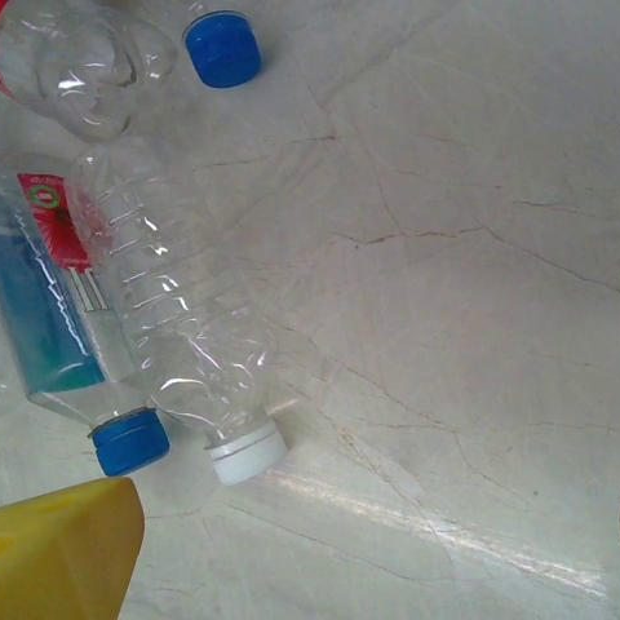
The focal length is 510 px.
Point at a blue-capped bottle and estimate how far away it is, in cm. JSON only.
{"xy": [75, 367], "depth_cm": 22.3}
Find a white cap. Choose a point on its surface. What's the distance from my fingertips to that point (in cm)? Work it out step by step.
Where the fingertips would meet: at (380, 503), depth ~ 9.3 cm
White cap: at (253, 452), depth ~ 21.6 cm
Forward = object depth - fingertip depth = 21.6 - 9.3 = 12.3 cm
Right of the fingertips ~ -5.2 cm
Down from the fingertips ~ 2.5 cm
Distance = sqrt(forward**2 + right**2 + down**2) = sqrt(12.3**2 + (-5.2)**2 + 2.5**2) = 13.6 cm
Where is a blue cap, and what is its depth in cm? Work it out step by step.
Location: (221, 44)
Edge pixels: (192, 62), (253, 37)
Span in pixels = sqrt((253 - 192)**2 + (62 - 37)**2) = 66 px
Actual span ~ 2.9 cm
Depth = focal length * actual span / span in pixels = 510 * 2.9 / 66 = 22.4 cm
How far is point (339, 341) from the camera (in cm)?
23.3
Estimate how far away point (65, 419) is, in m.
0.29
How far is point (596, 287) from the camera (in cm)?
19.6
